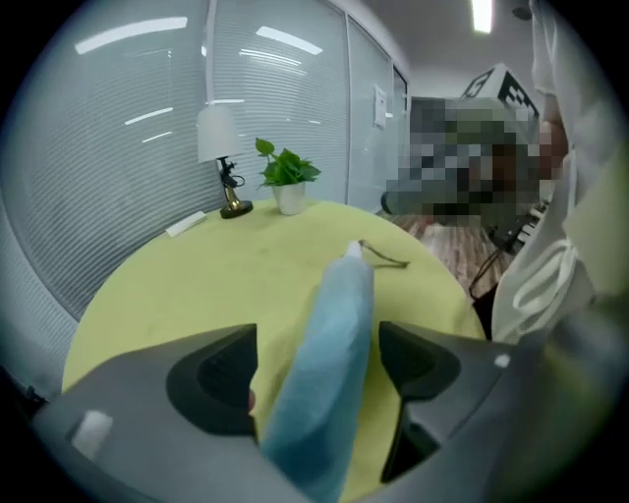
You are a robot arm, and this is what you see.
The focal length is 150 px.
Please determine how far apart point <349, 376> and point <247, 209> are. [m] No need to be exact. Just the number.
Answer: 0.56
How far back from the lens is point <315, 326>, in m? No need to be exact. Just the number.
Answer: 0.13
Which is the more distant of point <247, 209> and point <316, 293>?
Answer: point <247, 209>
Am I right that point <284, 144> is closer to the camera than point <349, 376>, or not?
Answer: no
